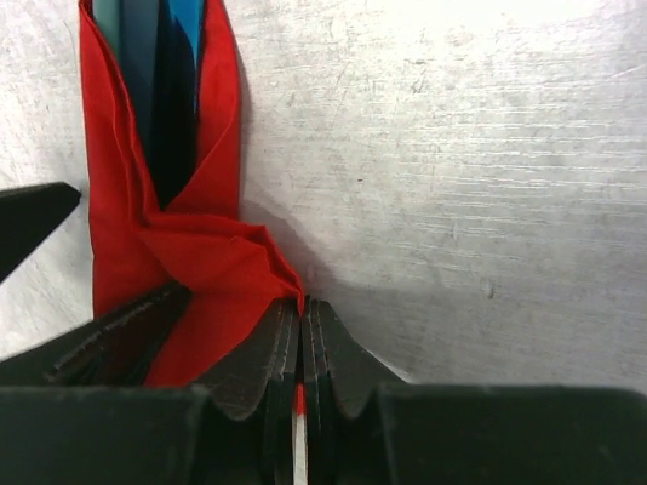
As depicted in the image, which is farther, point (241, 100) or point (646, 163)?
point (241, 100)

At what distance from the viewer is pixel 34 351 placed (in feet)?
0.433

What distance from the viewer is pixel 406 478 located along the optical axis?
32 mm

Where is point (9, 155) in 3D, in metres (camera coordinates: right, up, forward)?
(-0.163, 0.045, 0.238)

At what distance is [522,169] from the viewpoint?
0.104m

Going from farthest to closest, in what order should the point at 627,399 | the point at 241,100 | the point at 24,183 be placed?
the point at 24,183 > the point at 241,100 > the point at 627,399

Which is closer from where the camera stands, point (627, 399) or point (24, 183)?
point (627, 399)

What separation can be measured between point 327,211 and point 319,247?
0.013m

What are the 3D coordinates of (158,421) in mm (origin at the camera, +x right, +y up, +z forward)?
(-11, -12, 32)

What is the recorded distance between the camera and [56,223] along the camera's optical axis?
0.207 meters

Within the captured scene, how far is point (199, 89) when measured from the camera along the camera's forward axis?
142 millimetres

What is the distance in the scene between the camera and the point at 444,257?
0.121 metres

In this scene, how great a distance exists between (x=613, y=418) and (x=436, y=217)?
88mm

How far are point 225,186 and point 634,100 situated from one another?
104mm

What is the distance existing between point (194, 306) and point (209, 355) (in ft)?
0.063

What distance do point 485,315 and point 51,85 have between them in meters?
0.190

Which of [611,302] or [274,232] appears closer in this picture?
[611,302]

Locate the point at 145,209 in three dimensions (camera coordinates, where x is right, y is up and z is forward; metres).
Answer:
(-0.059, 0.011, 0.157)

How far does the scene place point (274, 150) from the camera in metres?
0.140

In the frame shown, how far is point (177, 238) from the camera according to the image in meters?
0.155

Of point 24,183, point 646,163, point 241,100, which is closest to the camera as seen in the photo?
point 646,163

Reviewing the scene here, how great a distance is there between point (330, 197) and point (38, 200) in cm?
13.6

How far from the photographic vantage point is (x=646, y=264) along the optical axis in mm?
97
